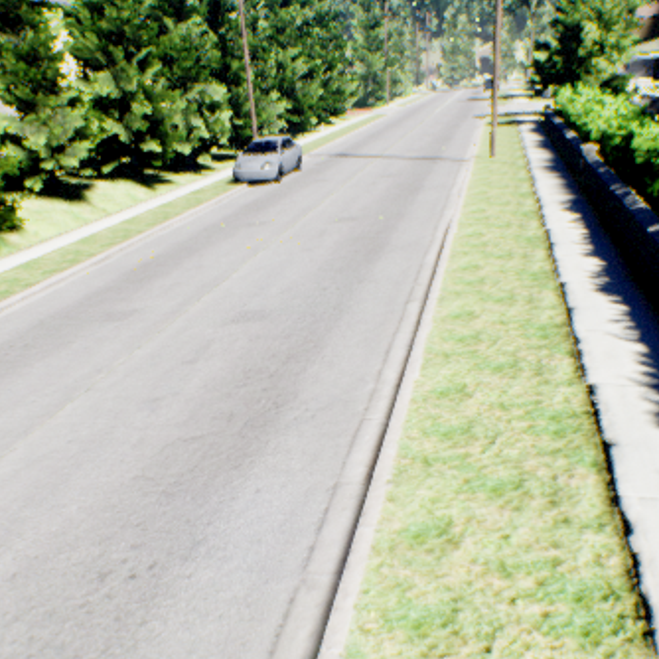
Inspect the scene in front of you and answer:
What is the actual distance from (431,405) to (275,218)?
1340cm

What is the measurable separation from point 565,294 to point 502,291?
3.21 ft

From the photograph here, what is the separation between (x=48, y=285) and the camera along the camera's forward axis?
47.3ft

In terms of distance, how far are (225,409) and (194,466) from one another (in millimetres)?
1320

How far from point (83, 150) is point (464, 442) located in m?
18.9

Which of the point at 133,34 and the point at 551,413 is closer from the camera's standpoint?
the point at 551,413

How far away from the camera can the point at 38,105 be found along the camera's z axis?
21.1m

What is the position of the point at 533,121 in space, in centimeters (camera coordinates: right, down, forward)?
(1201, -1216, 4050)

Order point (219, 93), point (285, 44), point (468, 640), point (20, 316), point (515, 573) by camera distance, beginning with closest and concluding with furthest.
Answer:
point (468, 640) < point (515, 573) < point (20, 316) < point (219, 93) < point (285, 44)

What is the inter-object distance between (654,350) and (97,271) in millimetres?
12216

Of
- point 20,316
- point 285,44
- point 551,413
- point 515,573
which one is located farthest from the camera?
point 285,44

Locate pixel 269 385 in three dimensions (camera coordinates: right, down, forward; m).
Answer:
(-0.83, 0.78, 8.40)

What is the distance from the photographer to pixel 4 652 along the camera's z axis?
431 cm

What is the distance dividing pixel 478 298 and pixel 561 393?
3.55m

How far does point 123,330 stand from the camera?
11.0m

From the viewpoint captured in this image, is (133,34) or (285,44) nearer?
(133,34)

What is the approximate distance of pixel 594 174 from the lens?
17.6 metres

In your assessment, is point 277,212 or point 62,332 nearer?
point 62,332

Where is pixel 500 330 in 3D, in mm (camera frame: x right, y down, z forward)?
(2412, 66, 9338)

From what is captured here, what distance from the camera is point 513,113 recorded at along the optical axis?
48.0 m

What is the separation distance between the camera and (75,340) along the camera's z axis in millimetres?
10716

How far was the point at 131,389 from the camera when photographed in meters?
8.60

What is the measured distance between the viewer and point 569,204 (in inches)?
674
